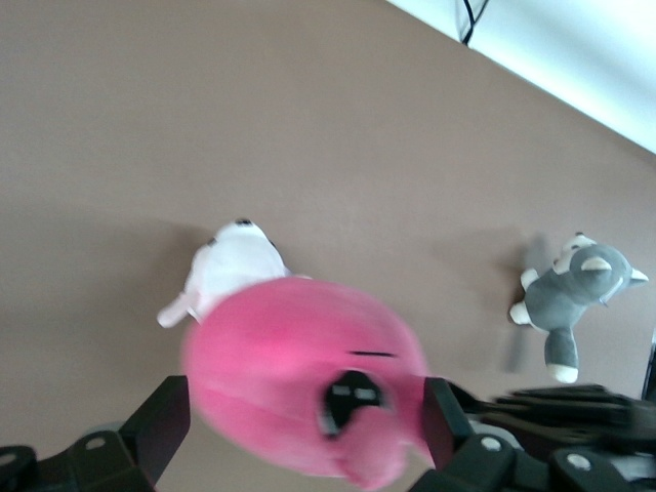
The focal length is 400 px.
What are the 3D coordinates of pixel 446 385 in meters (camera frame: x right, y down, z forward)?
(0.041, 0.048, 0.141)

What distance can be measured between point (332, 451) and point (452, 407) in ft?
0.191

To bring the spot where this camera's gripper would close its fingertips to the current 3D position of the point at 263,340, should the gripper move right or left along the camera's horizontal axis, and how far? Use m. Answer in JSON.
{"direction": "left", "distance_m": 0.019}

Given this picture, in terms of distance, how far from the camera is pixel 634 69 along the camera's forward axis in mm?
746

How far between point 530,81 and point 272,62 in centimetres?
51.5

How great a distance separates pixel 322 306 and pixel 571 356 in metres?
0.703

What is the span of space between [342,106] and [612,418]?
519 mm

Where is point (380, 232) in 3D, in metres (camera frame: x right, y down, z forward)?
(0.079, -0.029, 0.636)

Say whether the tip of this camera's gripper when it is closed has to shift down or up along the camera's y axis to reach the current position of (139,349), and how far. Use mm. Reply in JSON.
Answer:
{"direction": "down", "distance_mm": 62}

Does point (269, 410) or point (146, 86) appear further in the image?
point (146, 86)

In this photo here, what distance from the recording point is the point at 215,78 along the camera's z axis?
1.682ft

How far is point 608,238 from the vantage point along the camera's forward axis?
897 mm

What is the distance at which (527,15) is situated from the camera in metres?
0.647

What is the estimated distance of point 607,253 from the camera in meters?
0.662

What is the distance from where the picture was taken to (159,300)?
0.503m

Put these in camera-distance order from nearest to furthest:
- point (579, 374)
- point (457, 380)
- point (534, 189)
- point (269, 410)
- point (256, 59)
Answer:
point (269, 410) < point (256, 59) < point (457, 380) < point (534, 189) < point (579, 374)

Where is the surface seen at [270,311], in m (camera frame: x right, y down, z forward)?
(-0.028, 0.028, 0.182)

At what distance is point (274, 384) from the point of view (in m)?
0.168

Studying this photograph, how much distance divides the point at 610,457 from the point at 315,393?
0.394 feet

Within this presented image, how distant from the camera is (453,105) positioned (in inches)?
26.83

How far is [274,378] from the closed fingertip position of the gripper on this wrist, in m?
0.016

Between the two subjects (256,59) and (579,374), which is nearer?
(256,59)

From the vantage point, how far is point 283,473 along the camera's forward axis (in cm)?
59.0

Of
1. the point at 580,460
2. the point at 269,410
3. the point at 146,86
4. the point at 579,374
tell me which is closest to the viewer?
the point at 580,460

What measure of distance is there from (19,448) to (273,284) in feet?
0.378

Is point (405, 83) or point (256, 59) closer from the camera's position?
point (256, 59)

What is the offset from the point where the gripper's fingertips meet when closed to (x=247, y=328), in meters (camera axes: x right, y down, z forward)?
(-0.027, -0.027, 0.014)
